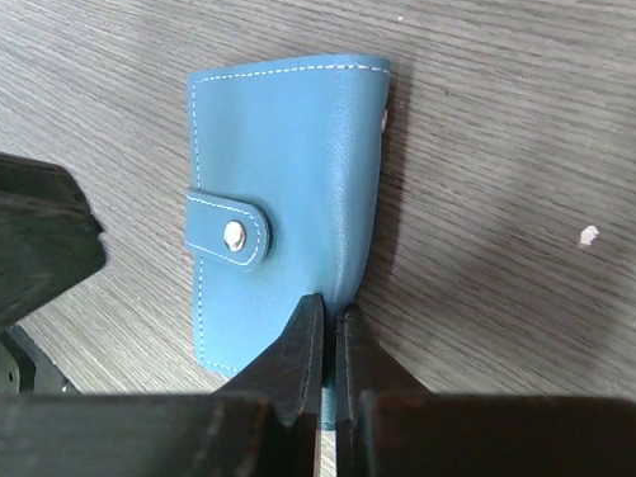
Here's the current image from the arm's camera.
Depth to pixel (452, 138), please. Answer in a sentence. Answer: I'd say 13.4 centimeters.
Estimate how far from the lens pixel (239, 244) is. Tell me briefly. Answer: Roughly 15.5 centimeters.
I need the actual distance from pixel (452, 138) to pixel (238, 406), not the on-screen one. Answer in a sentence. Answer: I get 11.1 centimeters.
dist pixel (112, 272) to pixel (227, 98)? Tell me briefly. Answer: 12.9 centimeters
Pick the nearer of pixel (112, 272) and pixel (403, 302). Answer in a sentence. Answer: I'd say pixel (403, 302).
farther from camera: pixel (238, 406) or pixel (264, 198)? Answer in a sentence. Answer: Pixel (264, 198) is the more distant one.
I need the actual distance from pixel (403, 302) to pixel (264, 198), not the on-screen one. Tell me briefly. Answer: Close to 5.2 centimeters.
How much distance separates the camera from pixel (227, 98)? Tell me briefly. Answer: Estimated at 15.7 centimeters.
